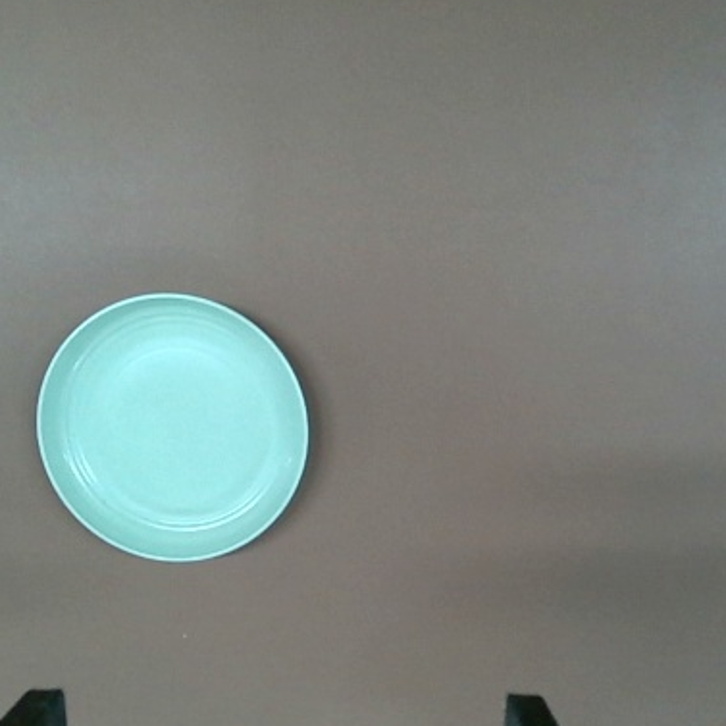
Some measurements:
Looking at the picture, what's the actual width of the blue plate in inches?
about 7.8 inches
